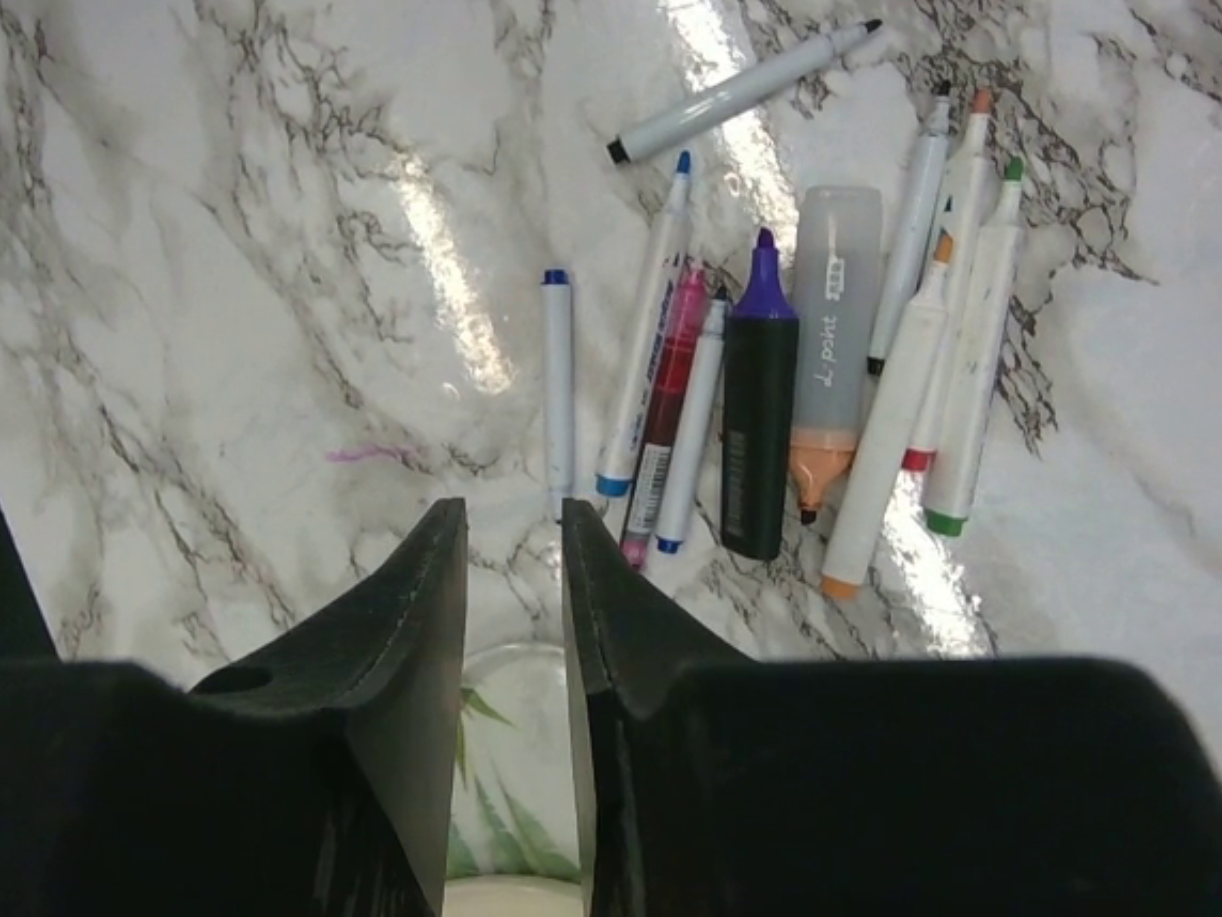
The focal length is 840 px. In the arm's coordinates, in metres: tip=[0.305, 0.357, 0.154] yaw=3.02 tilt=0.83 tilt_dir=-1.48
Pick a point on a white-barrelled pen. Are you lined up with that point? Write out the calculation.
White-barrelled pen: at (682, 479)
Spot straight below the gripper: (619, 443)
Offset right in the image ≈ 0.020 m
Offset up in the image ≈ -0.011 m
Image right, in the arm's axes = (cos(yaw), sin(yaw)) = (cos(3.02), sin(3.02)) = (-0.993, 0.121)
Image up, in the arm's axes = (-sin(yaw), cos(yaw)) = (-0.121, -0.993)
Move = offset right × image right + offset up × image up = 0.020 × (-0.993, 0.121) + (-0.011) × (-0.121, -0.993) = (-0.019, 0.013) m
Target = tip + move = (0.305, 0.357) + (-0.019, 0.013) = (0.286, 0.370) m
Distance to move = √((-0.019)² + 0.013²) = 0.023 m
Lined up (within 0.02 m)? 0.023 ≥ 0.02, so no
